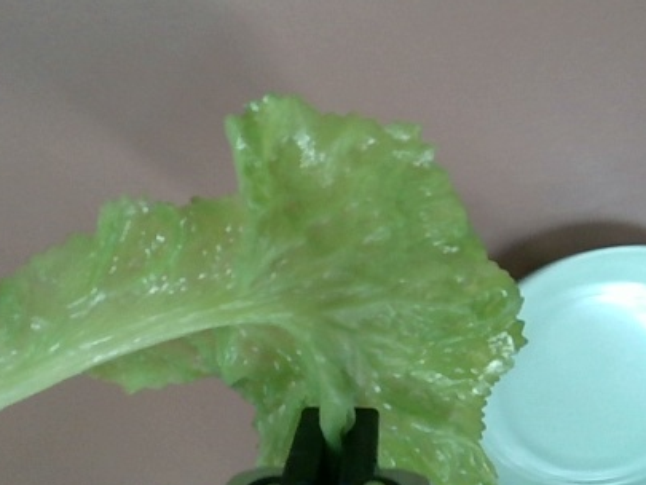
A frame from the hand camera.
The camera sees the lettuce at (279, 297) at a depth of 157 millimetres.
Looking at the spot at (96, 369) and the mint green plate at (637, 386), the camera sits closer to the spot at (96, 369).
In the real scene, the spot at (624, 10) and the lettuce at (279, 297) are separated by 279 millimetres, point to point.
In terms of distance to the camera, between the spot at (58, 449) and the spot at (571, 292) the larger belongs to the spot at (58, 449).
Subtracting the depth of the spot at (415, 364) from that of the spot at (624, 10) gives 158 millimetres.
The spot at (340, 37) is at a depth of 338 millimetres.
